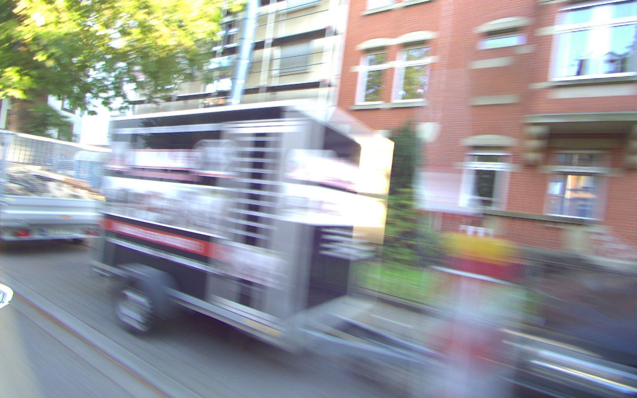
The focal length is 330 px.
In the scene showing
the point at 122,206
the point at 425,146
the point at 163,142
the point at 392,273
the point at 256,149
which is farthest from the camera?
the point at 425,146

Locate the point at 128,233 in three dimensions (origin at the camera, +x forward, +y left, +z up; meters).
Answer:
(3.80, 2.22, -0.29)

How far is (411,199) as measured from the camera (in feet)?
28.8

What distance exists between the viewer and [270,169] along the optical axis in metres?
2.70

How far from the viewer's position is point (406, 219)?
372 inches

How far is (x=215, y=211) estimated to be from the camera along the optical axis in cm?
305

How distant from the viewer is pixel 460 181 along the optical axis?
10.7 metres

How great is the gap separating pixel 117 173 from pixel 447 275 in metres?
7.64

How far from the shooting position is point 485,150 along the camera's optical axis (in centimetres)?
1057

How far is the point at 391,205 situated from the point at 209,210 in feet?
24.2

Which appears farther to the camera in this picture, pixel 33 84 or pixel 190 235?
pixel 33 84

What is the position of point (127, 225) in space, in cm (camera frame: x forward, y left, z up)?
(382, 224, -20)

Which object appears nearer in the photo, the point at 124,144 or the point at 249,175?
the point at 249,175

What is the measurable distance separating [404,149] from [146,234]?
286 inches

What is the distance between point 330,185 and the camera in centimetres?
300

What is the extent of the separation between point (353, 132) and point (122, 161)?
285cm

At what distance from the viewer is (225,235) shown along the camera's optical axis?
2957 mm

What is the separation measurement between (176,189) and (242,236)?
109 cm

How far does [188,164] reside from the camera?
3.33 metres

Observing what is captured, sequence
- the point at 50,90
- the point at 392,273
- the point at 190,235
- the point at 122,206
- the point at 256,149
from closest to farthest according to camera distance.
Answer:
the point at 256,149, the point at 190,235, the point at 122,206, the point at 392,273, the point at 50,90

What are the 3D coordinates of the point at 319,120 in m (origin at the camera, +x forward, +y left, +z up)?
(2.72, 0.00, 0.70)

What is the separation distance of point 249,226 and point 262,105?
39.4 inches

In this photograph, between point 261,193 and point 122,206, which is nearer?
point 261,193
